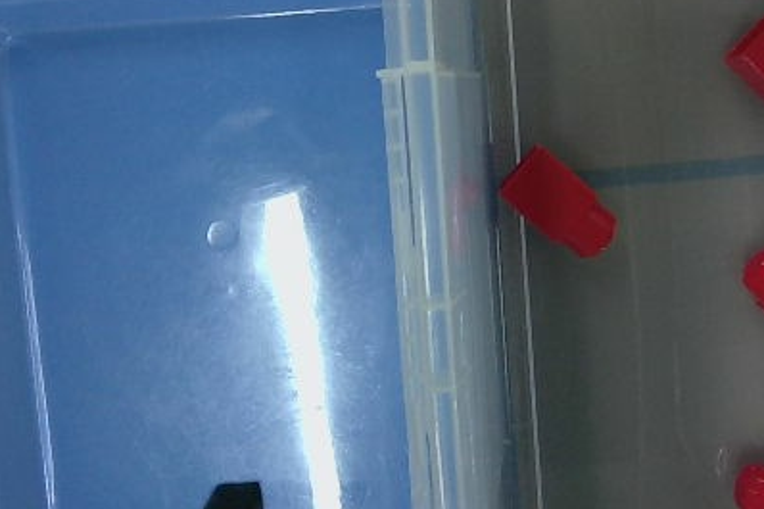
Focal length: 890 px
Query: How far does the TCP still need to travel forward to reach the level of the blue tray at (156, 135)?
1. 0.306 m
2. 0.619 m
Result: 1
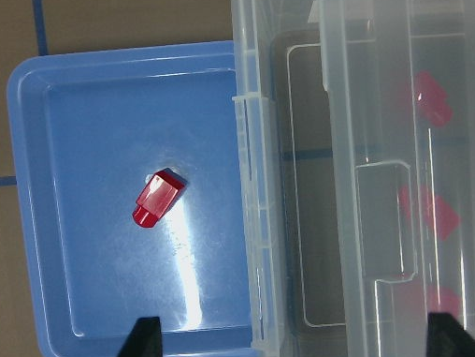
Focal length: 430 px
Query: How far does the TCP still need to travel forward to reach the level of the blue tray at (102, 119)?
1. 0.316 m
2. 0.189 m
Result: 1
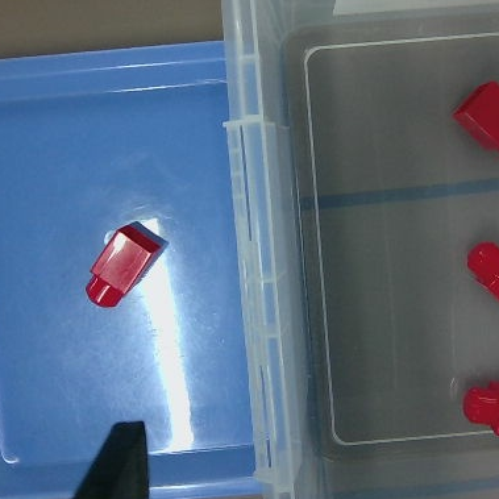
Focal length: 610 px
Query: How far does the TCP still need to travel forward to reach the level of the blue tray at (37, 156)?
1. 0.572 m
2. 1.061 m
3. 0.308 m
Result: 3
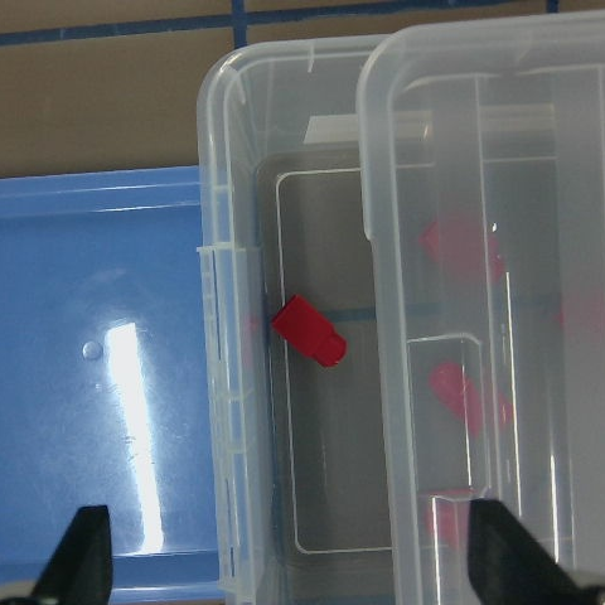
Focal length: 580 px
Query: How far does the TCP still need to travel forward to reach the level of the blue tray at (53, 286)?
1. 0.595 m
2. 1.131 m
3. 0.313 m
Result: 3
